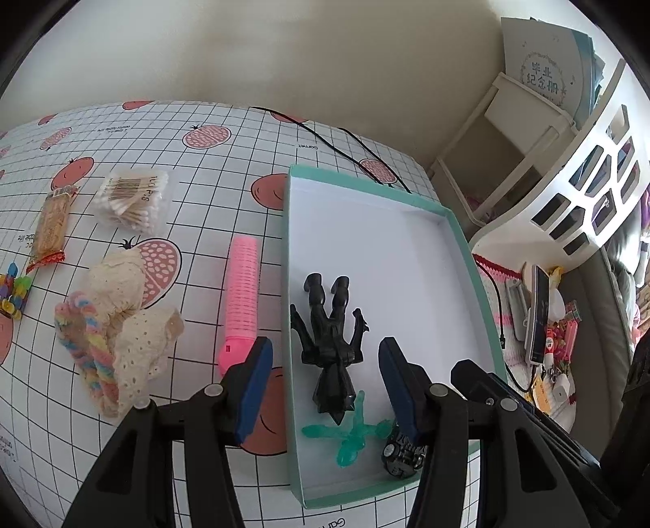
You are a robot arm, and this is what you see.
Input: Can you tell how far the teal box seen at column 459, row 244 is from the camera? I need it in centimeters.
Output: 29.7 centimeters.
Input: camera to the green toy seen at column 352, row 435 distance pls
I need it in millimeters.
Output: 145 millimeters.
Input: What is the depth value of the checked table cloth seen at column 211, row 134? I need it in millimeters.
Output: 276 millimeters.
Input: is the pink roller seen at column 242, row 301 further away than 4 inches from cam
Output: Yes.
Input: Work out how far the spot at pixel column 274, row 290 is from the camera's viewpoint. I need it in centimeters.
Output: 20.2 centimeters.
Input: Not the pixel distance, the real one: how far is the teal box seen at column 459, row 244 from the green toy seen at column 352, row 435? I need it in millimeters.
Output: 269 millimeters.
